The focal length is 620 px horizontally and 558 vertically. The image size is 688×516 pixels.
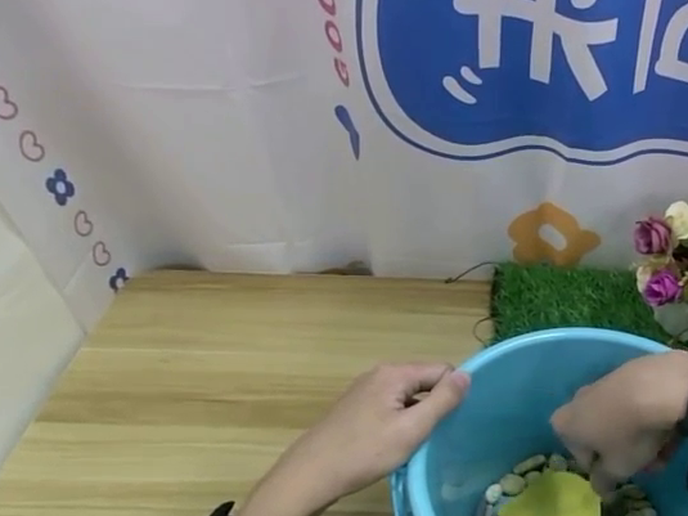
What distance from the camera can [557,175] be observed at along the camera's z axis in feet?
1.816

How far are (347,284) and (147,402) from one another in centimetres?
23.0

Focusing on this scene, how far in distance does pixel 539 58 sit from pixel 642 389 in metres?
0.298

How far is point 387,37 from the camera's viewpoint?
477 mm

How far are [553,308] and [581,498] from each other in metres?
0.242

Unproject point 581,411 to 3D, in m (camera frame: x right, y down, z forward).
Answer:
(0.138, 0.102, 0.345)

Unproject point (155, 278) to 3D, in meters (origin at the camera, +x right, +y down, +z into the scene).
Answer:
(-0.202, 0.028, 0.787)

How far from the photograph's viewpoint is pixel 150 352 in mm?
677

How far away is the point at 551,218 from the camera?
23.49 inches

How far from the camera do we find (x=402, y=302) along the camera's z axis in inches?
26.93

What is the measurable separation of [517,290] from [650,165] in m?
0.192

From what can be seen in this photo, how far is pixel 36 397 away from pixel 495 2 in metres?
0.548

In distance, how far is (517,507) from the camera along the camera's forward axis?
0.460 metres

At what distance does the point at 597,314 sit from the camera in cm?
59.8

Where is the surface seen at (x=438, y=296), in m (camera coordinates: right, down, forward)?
(0.099, 0.047, 0.683)

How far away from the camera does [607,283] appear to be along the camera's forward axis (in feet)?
2.057

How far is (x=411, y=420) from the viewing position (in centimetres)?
34.0
